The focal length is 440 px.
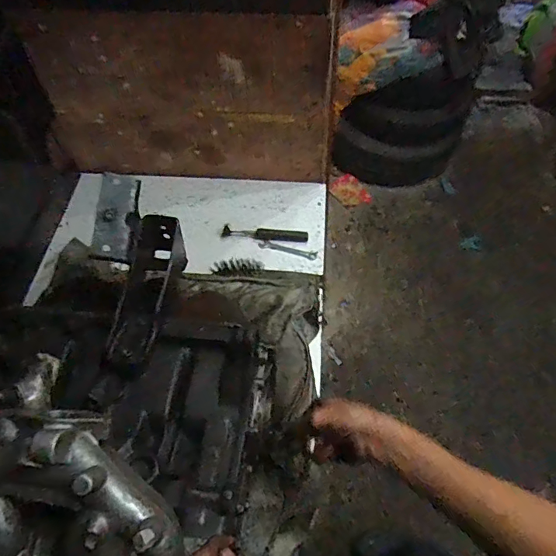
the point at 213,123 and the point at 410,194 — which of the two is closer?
the point at 213,123

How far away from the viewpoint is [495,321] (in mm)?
1617

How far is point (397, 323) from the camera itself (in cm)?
152.0

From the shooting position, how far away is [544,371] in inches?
58.95

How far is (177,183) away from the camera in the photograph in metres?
0.96

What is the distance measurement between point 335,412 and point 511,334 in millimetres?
1333

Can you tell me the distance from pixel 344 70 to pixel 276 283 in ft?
3.45

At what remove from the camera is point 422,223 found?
71.04 inches

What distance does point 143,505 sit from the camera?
35.8cm

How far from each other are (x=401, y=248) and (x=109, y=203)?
1353mm

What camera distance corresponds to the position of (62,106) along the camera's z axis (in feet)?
2.76

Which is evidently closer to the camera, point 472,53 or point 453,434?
point 453,434

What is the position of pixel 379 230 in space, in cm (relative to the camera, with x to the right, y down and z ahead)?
(39.7, -18.7, 172.4)

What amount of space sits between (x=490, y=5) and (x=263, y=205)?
45.80 inches

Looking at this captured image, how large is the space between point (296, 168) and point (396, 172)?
38.65 inches

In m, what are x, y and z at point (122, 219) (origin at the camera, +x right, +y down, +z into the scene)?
(-0.189, -0.071, 0.535)

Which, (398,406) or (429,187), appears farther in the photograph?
(429,187)

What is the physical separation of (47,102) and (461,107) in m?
1.50

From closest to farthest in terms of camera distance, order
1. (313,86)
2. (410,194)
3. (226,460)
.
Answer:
(226,460), (313,86), (410,194)

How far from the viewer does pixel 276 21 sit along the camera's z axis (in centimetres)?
69.7

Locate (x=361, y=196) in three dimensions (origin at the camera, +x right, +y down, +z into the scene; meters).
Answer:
(0.350, -0.340, 1.842)

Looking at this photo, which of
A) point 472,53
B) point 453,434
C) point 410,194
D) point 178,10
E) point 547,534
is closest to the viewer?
point 547,534

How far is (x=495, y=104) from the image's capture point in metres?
2.12
